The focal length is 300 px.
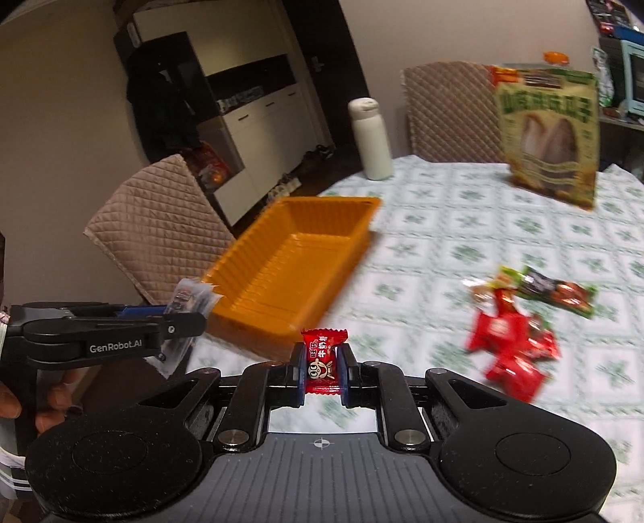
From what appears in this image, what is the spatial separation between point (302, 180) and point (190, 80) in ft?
4.60

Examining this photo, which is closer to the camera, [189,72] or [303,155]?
[189,72]

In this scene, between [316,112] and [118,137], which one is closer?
[118,137]

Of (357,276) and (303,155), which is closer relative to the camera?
(357,276)

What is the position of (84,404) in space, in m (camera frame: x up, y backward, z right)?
(-0.849, -1.420, -1.593)

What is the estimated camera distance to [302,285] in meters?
0.46

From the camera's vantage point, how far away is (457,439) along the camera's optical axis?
0.05 m

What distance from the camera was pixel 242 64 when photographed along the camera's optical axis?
2.02 metres

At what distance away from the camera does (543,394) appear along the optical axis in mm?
221

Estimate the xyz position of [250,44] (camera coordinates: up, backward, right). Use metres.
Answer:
(2.097, -2.048, -0.634)

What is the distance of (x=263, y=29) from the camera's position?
2.12 metres

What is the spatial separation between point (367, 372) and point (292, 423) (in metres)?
0.23

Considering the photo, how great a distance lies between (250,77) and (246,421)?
2.90 meters

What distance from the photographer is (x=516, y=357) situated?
0.24m

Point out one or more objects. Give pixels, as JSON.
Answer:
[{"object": "red milk candy", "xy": [322, 362]}]

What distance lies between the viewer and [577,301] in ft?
0.85

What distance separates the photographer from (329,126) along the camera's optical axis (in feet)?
10.12

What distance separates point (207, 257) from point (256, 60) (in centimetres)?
220.1
